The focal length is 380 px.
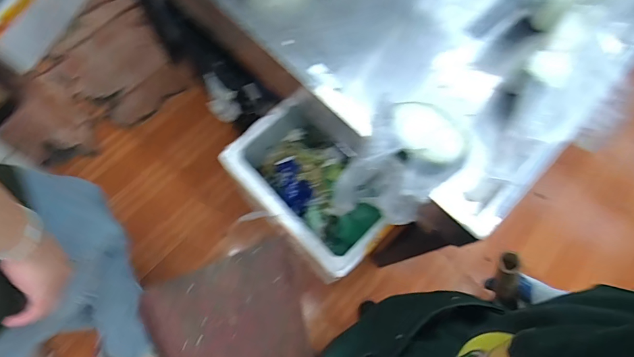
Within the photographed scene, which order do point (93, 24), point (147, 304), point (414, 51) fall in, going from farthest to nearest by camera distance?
point (93, 24), point (414, 51), point (147, 304)

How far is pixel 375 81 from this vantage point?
77.9cm

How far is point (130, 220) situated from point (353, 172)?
100.8cm

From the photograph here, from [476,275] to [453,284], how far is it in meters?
0.089

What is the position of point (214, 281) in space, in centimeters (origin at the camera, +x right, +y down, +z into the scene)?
(-21.6, 21.7, 78.4)

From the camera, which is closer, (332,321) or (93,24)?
(332,321)

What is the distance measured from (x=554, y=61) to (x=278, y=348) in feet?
2.467

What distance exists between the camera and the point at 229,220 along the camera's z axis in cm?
148.2

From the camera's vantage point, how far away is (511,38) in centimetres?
84.3

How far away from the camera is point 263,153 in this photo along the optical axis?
3.768 feet

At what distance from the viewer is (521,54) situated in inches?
32.05

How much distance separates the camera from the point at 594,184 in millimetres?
1516

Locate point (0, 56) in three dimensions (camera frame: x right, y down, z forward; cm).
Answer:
(-120.1, -46.3, 141.4)

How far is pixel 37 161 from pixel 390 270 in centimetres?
129.5

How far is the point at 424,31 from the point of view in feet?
2.770

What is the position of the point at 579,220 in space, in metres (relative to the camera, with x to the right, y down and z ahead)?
(1.028, 0.167, 1.481)

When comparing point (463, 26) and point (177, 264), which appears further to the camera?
point (177, 264)

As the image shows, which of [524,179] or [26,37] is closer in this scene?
[524,179]

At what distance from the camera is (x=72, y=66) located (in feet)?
4.827

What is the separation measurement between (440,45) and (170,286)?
77.7 cm

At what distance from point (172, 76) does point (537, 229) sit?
60.48 inches

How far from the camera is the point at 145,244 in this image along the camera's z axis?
134.2cm

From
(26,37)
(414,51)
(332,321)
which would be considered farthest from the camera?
(26,37)
